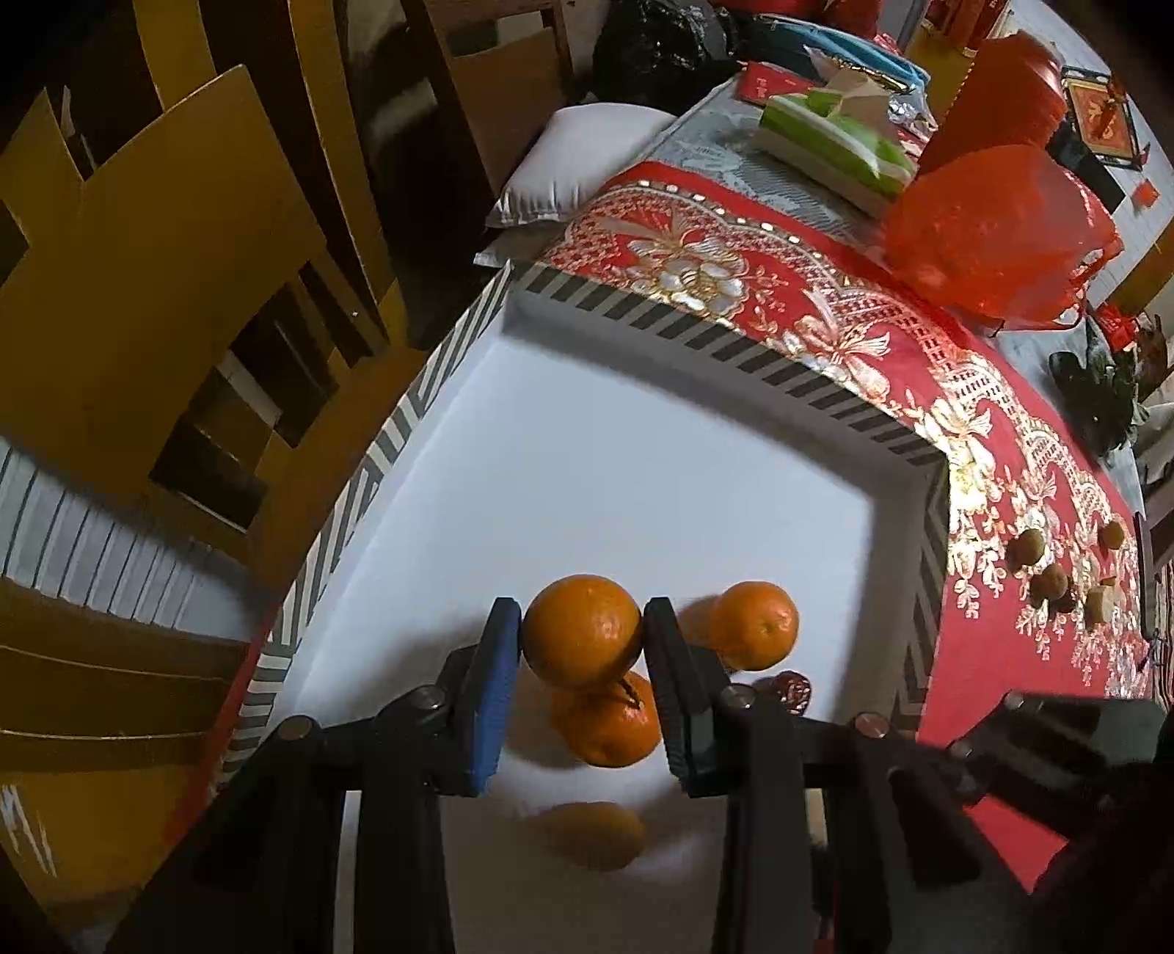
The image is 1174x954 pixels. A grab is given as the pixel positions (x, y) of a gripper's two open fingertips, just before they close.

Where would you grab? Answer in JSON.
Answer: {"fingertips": [[528, 845], [666, 805]]}

